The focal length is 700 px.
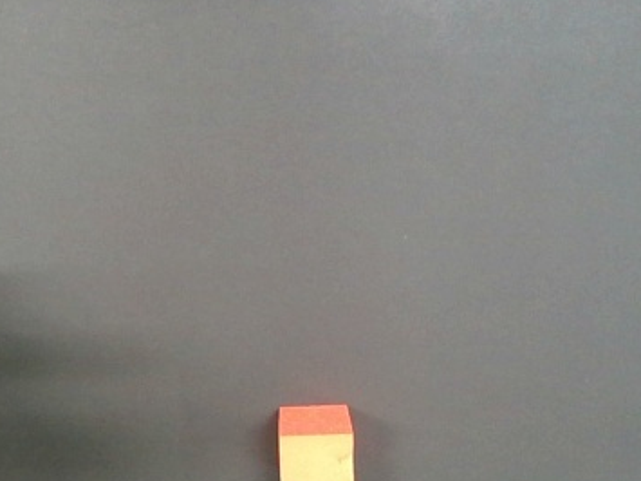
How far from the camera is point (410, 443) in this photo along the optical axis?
0.626 meters

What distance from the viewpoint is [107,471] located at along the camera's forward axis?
614mm

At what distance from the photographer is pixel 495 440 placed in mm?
629

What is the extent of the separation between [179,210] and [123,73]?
119 mm

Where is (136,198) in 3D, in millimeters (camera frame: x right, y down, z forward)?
(-155, -36, 578)

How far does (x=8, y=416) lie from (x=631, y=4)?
619mm

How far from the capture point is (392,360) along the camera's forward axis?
0.612 meters

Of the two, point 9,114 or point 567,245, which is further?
point 567,245

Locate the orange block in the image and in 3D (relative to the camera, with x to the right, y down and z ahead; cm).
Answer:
[316, 454], at (-0.3, 17.4, 55.9)

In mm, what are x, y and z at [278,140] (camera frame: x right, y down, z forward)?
(-35, -81, 578)

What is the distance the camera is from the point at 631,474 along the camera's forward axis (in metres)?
0.640

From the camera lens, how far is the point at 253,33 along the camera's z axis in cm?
56.4

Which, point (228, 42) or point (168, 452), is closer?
point (228, 42)

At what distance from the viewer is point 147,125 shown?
569mm

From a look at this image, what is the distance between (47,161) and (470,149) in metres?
0.346

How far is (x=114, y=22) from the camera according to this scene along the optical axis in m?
0.556

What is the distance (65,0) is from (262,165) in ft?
0.668
